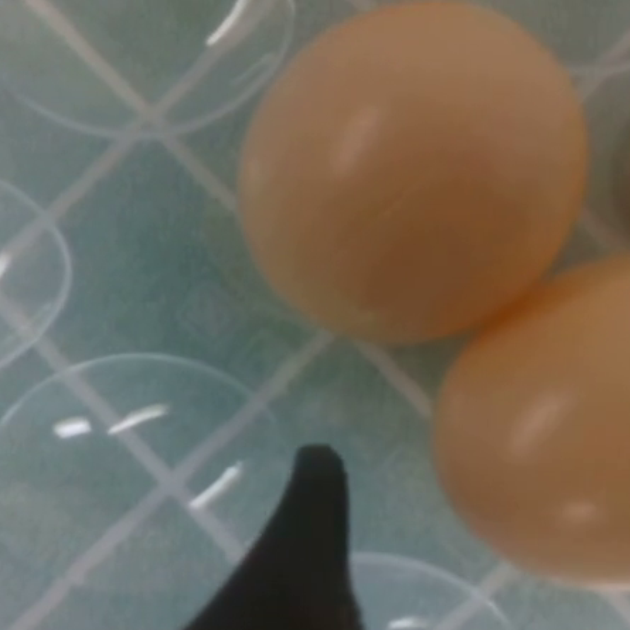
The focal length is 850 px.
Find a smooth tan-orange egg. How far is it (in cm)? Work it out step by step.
Pixel: (416, 153)
Opposite edges: (285, 299), (539, 45)
Size in the image = √((539 − 285)² + (299 − 45)²) = 359 px
True size ≈ 4.5 cm
Distance = focal length × true size ÷ size in the image = 850 × 4.5 ÷ 359 = 10.7 cm
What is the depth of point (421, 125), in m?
0.101
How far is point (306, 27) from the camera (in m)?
0.143
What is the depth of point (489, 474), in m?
0.106
